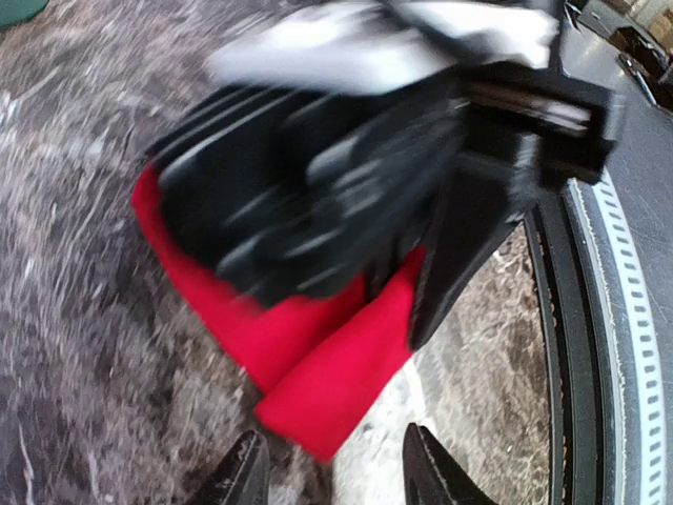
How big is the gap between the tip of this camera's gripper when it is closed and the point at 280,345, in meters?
0.05

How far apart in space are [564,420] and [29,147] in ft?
1.07

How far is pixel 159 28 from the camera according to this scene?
207 mm

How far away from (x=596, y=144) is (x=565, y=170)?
0.061 ft

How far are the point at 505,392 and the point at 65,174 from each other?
24.2 cm

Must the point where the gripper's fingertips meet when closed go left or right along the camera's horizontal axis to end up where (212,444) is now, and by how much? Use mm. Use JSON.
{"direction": "left", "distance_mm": 45}

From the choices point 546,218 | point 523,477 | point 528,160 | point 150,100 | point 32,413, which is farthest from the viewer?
point 546,218

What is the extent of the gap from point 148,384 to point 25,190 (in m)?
0.12

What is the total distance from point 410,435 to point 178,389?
8.7 cm

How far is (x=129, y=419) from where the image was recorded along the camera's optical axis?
4.45 inches

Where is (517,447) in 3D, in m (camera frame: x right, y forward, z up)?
(0.090, 0.138, -0.092)

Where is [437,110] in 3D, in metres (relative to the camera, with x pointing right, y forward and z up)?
(0.018, 0.053, 0.023)

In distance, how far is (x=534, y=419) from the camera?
14.6 cm

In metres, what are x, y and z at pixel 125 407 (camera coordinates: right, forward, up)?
(-0.077, 0.114, -0.058)

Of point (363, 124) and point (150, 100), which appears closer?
point (363, 124)

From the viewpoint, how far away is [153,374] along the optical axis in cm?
12.3

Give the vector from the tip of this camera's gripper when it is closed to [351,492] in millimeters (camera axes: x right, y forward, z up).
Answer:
(7, 28, -41)

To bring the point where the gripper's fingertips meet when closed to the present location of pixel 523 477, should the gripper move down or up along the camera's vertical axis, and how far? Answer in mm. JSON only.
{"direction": "down", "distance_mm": 54}

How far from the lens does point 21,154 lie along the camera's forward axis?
0.478 feet

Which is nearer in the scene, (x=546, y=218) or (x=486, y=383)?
(x=486, y=383)

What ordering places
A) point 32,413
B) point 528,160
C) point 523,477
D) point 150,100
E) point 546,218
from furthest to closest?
point 546,218
point 150,100
point 523,477
point 32,413
point 528,160

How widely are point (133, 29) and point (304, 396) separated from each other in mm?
266

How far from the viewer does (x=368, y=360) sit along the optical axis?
112mm

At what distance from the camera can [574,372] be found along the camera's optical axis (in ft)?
0.53

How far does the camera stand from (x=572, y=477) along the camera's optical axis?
0.14 meters

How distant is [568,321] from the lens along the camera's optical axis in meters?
0.17

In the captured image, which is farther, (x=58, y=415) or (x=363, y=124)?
(x=58, y=415)
